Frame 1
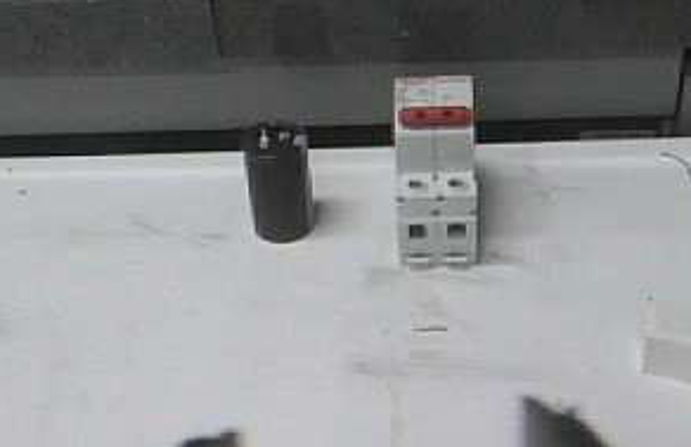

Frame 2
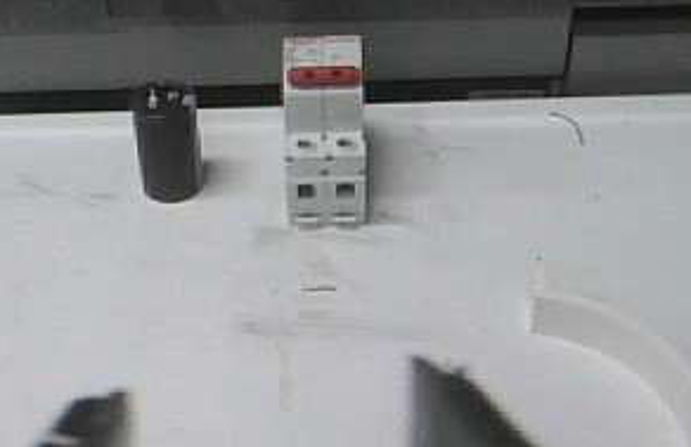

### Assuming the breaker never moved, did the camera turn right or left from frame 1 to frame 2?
right

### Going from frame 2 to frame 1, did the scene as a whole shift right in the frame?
yes

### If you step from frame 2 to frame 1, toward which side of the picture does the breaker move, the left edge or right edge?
right edge

